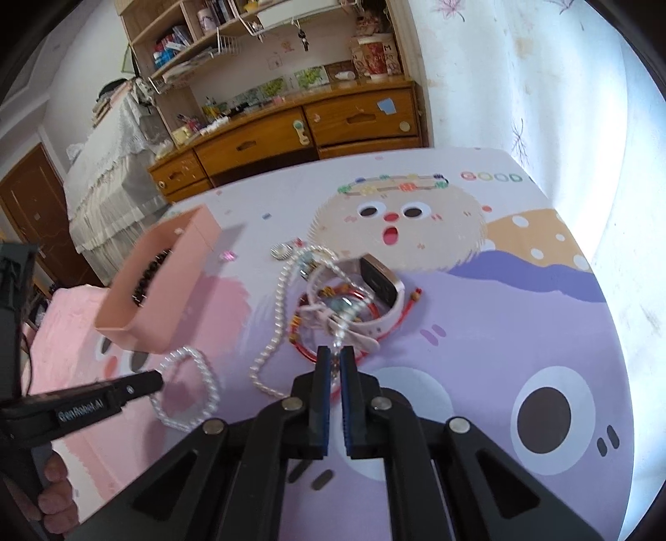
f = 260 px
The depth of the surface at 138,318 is 17.2 cm.
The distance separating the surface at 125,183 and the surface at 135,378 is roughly 129.5 cm.
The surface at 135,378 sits 13.6 cm from the camera.
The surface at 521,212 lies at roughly 19.6 cm from the camera.
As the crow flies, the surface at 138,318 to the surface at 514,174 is 43.6 cm.
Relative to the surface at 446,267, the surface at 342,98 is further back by 42.2 cm.
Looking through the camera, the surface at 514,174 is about 23.9 cm away.
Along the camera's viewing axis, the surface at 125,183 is 87.2 cm out.
